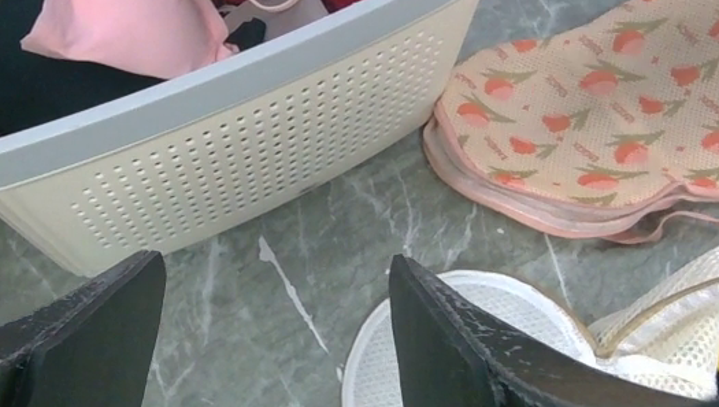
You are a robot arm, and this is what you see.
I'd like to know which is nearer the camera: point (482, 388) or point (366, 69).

point (482, 388)

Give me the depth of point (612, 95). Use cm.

49.9

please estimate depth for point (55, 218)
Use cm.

32.6

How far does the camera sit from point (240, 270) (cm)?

43.5

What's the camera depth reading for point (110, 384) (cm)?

10.6

